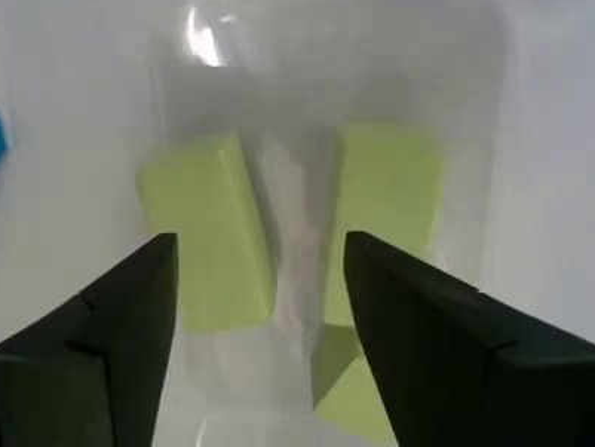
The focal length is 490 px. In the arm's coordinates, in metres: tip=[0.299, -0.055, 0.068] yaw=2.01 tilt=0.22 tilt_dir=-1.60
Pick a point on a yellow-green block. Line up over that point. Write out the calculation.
Yellow-green block: at (195, 187)
Where the gripper would land: (296, 175)
Gap right in the image ≈ -0.029 m
Gap up in the image ≈ 0.005 m (measured parallel to the ground, though from here the point appears below the landing spot)
Image right, in the arm's axes = (cos(yaw), sin(yaw)) = (cos(2.01), sin(2.01)) = (-0.425, 0.905)
Image up, in the arm's axes = (-sin(yaw), cos(yaw)) = (-0.905, -0.425)
Move = gap right × image right + gap up × image up = -0.029 × (-0.425, 0.905) + 0.005 × (-0.905, -0.425) = (0.008, -0.028) m
Goal = tip + move = (0.299, -0.055) + (0.008, -0.028) = (0.307, -0.083) m
Distance to move = √(0.008² + (-0.028)²) = 0.029 m
Lined up before moving (within 0.02 m)? 0.029 ≥ 0.02, so no
